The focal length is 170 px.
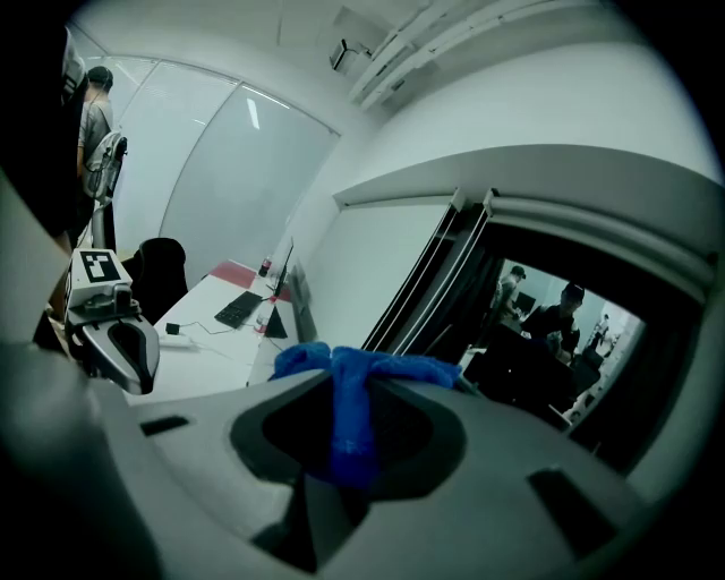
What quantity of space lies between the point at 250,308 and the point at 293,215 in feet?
3.382

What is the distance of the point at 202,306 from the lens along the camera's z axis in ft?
2.266

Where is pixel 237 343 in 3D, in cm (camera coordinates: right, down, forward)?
(-51.0, 24.7, 64.8)

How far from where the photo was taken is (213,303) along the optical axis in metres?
0.771

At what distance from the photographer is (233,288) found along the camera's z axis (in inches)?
40.41

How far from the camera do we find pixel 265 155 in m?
1.239

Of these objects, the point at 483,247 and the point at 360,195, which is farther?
the point at 360,195

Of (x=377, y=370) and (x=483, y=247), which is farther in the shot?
(x=483, y=247)

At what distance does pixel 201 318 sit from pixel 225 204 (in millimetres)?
1221

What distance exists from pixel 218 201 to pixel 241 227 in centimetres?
34.4

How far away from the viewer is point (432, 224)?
2.012 ft

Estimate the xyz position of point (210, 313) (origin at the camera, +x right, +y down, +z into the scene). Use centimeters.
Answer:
(-70.6, 12.6, 69.3)

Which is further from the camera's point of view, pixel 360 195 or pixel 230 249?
pixel 230 249

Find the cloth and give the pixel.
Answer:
[349,414]

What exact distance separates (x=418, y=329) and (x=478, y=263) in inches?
13.09

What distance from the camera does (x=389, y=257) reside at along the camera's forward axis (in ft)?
2.484

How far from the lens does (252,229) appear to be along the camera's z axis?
4.727 ft

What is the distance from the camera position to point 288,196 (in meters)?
1.459
